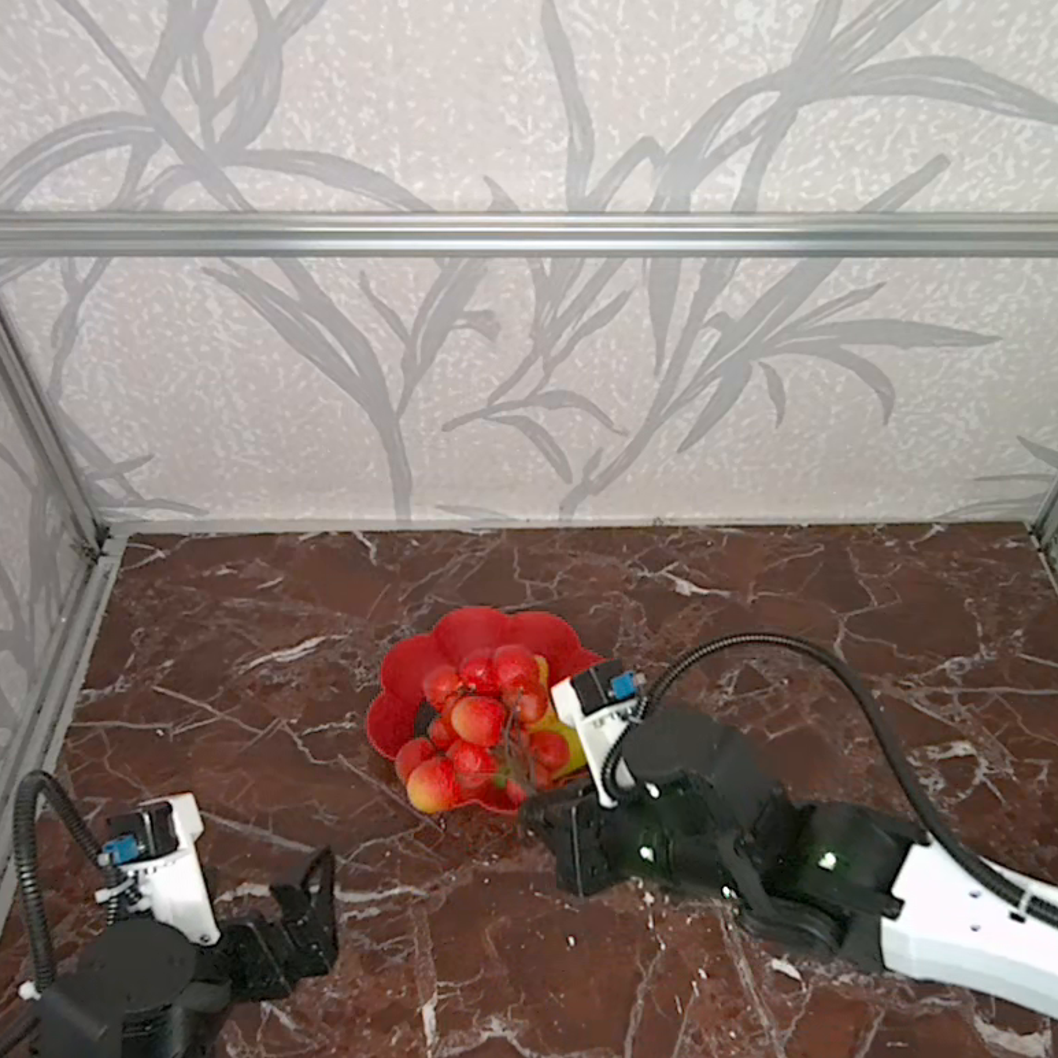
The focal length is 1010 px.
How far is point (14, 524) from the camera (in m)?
1.121
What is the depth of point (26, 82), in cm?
86.9
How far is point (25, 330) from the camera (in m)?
1.053
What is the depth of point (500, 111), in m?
0.898
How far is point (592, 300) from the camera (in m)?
1.049
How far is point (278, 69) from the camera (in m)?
0.868
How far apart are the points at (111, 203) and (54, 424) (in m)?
0.283
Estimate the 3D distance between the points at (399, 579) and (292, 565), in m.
0.132
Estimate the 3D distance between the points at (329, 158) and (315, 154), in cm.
1.3
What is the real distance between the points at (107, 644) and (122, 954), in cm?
68.5
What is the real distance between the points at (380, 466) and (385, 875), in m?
0.502
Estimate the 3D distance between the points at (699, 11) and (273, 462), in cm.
65.9
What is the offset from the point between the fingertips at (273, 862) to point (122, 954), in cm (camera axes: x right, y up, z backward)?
-2.6, 0.3, 20.3
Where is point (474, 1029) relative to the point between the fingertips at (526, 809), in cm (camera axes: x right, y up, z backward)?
-4.4, -20.9, -10.7
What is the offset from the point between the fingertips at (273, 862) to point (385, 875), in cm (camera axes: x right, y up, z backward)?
4.7, -6.9, -23.6
